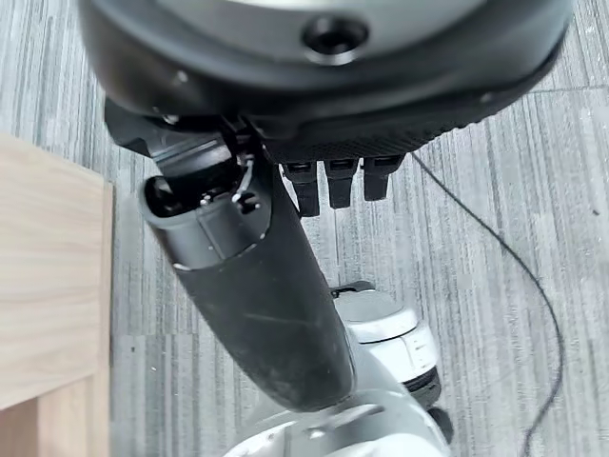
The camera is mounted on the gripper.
the spot at (x=580, y=165) depth from viewpoint - 0.593 m
camera range gap the spot at (x=236, y=312) over the spot at (x=132, y=109) - 0.024 m
the spot at (x=236, y=312) → the spot at (x=407, y=184) length - 0.620 m
